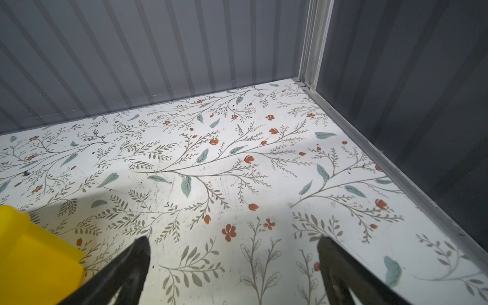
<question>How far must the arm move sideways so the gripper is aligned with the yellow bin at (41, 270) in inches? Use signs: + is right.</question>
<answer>-6.0</answer>
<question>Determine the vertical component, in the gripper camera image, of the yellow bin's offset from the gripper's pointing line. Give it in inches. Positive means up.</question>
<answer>-2.1</answer>
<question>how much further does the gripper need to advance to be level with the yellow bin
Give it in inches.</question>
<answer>0.8</answer>
